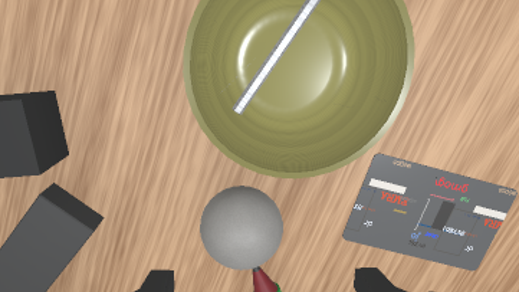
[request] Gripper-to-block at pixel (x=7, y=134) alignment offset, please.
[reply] left: 11.3 cm, up: 5.8 cm
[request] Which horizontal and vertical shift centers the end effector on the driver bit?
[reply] right: 1.7 cm, up: 10.7 cm
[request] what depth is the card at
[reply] 22.4 cm
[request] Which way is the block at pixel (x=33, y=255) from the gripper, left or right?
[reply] left
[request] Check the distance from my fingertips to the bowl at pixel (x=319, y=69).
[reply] 10.4 cm
